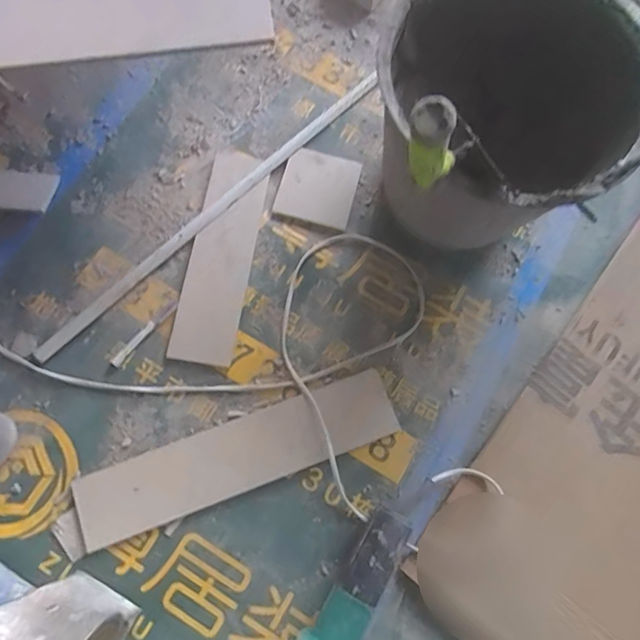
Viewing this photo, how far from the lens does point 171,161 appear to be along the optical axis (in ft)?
2.443

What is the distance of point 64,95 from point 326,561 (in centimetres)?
82.6

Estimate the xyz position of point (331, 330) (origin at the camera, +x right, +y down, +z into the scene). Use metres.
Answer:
(0.017, 0.015, 0.693)

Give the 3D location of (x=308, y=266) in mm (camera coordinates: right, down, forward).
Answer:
(-18, -82, 714)

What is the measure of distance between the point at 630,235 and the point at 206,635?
0.835m

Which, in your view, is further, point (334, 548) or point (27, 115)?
point (27, 115)

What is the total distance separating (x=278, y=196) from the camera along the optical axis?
730 millimetres

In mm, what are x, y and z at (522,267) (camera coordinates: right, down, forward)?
(312, -82, 717)

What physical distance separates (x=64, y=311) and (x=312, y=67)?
1.868 ft

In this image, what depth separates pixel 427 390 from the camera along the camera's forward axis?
2.201 feet

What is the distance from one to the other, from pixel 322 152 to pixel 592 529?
668 mm

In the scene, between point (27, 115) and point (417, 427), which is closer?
point (417, 427)

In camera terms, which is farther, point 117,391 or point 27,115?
point 27,115

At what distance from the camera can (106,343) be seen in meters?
0.670

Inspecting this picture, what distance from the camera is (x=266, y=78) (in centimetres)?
78.3

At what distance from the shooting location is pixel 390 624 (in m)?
0.593

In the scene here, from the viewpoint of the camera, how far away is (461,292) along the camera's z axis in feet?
2.307

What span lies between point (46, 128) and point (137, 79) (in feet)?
0.551

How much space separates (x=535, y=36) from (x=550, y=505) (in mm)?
634

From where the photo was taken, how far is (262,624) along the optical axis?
0.591 metres

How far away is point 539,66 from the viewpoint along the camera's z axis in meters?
0.640
